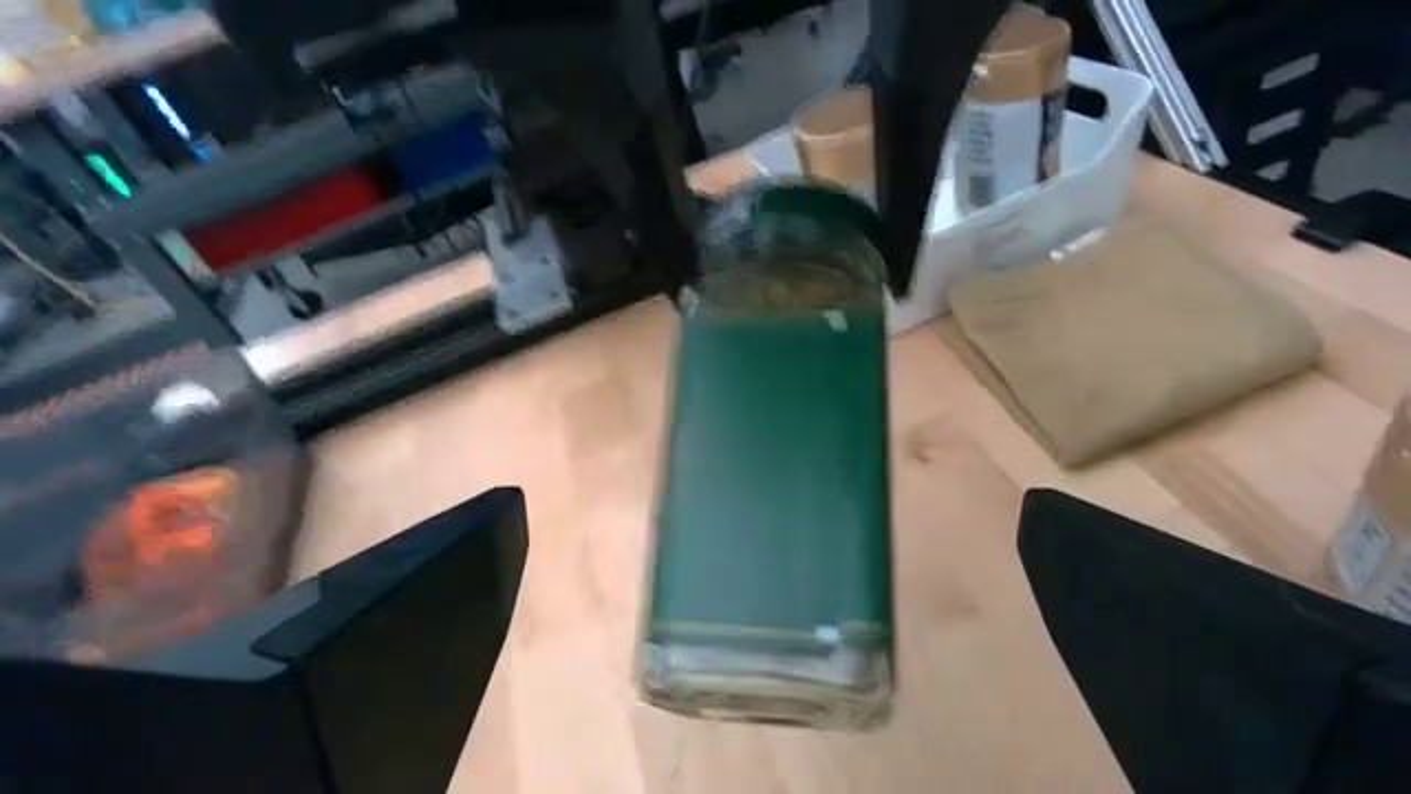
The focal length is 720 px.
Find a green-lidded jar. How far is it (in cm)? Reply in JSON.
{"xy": [766, 631], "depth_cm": 11.3}
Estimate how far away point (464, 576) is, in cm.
8.5
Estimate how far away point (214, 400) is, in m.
0.459
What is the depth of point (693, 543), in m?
0.120
